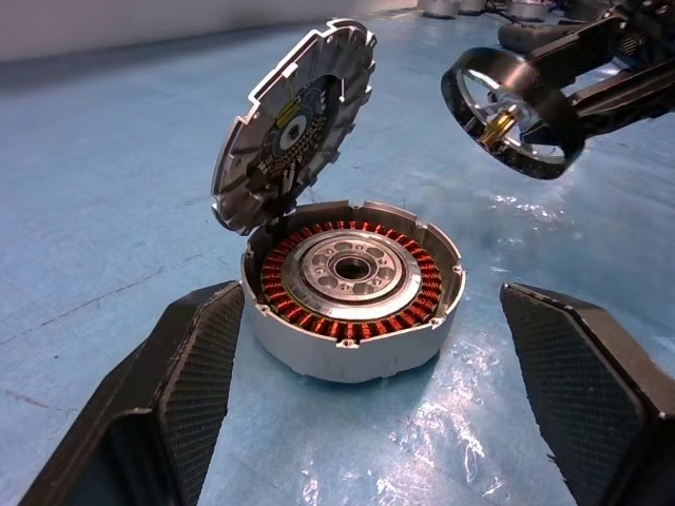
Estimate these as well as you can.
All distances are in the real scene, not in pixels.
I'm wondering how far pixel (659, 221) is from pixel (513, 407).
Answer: around 20.0 centimetres
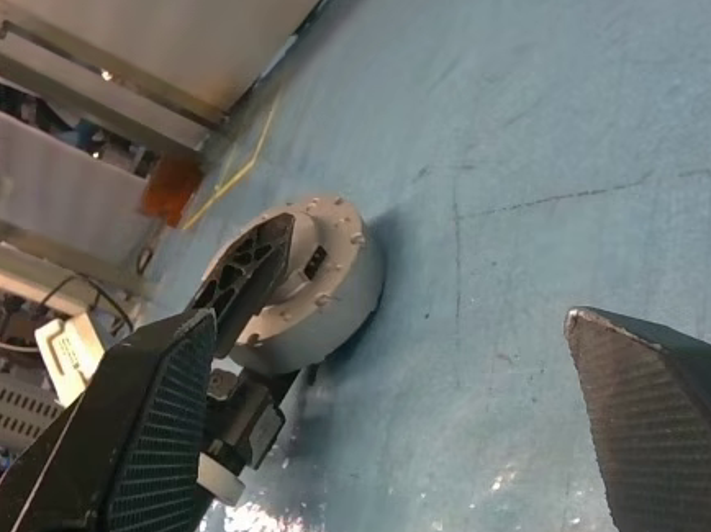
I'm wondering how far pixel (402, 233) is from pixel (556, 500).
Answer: around 15.9 centimetres
